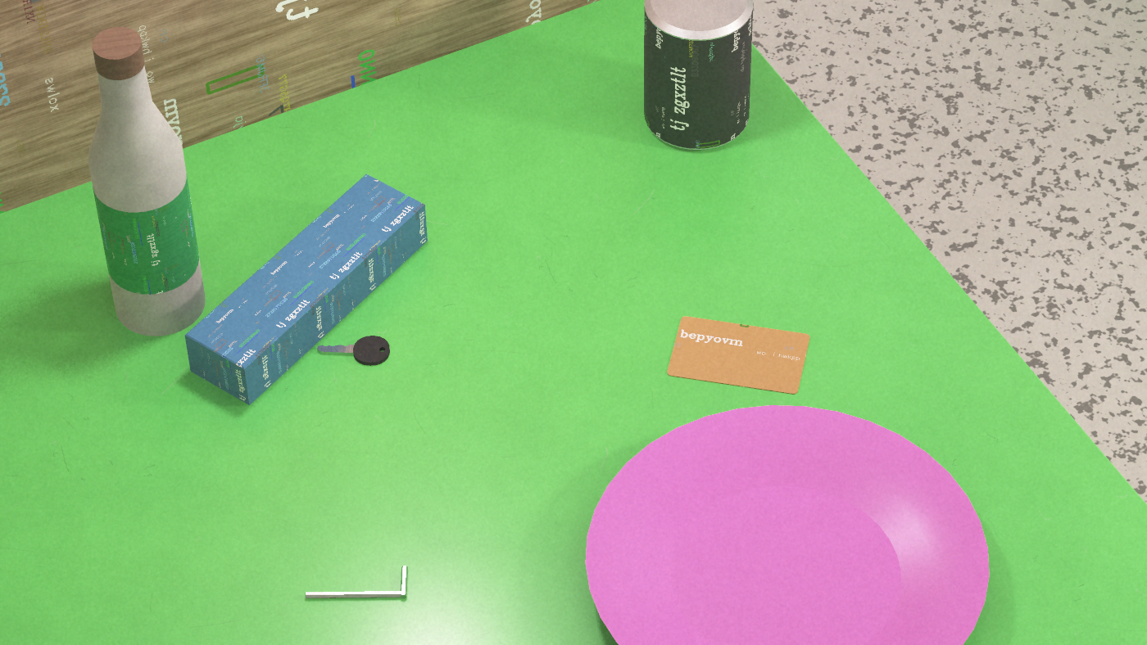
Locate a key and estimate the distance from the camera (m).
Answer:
(362, 350), 1.975 m

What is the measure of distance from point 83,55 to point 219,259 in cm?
16.4

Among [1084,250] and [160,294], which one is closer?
[160,294]

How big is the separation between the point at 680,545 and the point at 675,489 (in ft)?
0.132

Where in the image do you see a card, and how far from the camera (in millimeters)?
(739, 354), 1970 millimeters

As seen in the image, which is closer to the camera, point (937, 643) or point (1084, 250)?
point (937, 643)

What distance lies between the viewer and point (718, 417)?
1.905 m

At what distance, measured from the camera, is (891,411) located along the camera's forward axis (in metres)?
1.935

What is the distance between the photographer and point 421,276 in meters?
2.025

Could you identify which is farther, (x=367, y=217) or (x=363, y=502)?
(x=367, y=217)

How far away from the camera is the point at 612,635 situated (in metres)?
1.788

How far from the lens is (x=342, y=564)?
6.091 feet

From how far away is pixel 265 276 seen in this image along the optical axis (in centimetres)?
197.7

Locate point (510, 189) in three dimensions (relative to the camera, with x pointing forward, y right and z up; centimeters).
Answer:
(208.1, -4.3, 9.2)

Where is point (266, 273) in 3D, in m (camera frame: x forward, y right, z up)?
(1.978, -0.201, 0.032)

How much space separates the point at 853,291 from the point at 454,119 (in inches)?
12.64

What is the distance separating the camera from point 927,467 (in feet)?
6.153

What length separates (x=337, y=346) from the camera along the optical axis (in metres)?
1.978

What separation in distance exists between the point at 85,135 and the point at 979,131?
1404 millimetres
